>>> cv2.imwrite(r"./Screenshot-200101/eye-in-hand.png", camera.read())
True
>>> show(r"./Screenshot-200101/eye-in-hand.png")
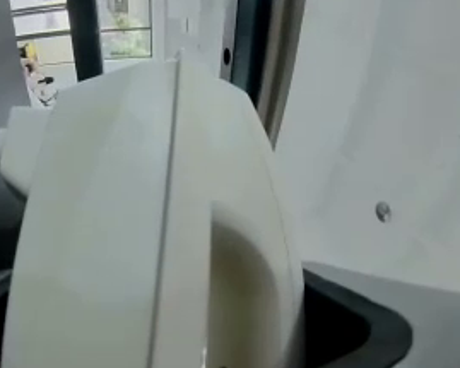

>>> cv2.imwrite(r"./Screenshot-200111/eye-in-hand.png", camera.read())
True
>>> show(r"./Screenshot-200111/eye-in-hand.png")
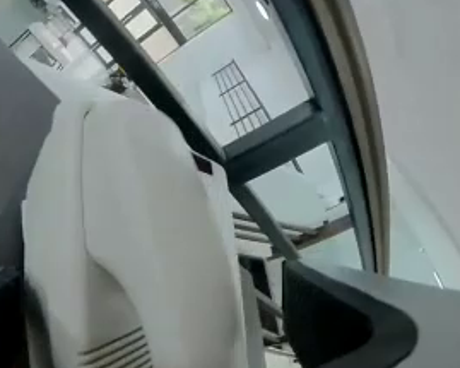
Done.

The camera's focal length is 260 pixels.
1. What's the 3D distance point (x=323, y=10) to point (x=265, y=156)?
Around 22.1cm.
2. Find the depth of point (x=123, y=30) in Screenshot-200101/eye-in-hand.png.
Around 626.0cm.
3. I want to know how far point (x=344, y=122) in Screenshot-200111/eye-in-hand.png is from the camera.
Around 37.0cm.
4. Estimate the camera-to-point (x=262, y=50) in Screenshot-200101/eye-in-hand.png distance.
Around 27.7cm.
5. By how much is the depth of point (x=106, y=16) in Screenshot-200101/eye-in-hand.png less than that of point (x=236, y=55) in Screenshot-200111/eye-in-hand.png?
162.8cm.
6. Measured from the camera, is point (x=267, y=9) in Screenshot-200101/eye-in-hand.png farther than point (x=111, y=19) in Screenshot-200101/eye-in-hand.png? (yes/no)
No.
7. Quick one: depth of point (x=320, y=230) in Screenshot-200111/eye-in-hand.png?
Around 364.6cm.
